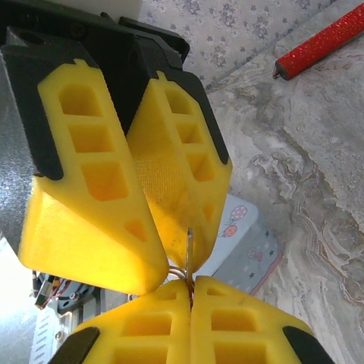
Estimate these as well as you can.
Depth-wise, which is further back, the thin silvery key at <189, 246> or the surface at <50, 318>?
Of the thin silvery key at <189, 246> and the surface at <50, 318>, the one farther from the camera is the surface at <50, 318>.

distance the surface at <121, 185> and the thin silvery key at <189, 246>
Measured in 3D, the distance from the surface at <121, 185> to the thin silvery key at <189, 246> is 0.026 metres.

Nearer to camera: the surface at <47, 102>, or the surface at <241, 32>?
Of the two, the surface at <47, 102> and the surface at <241, 32>, the one nearest the camera is the surface at <47, 102>.

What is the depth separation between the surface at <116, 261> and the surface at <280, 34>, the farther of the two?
Compared with the surface at <116, 261>, the surface at <280, 34> is farther from the lens by 0.624 metres.

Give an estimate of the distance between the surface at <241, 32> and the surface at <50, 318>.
Measured in 3D, the distance from the surface at <241, 32> to the surface at <50, 318> is 0.679 metres.

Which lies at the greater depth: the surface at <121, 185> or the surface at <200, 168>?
Between the surface at <121, 185> and the surface at <200, 168>, the one lying at greater depth is the surface at <200, 168>.

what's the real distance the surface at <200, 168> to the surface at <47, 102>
The vector from the surface at <200, 168> to the surface at <47, 102> has a length of 0.052 metres.

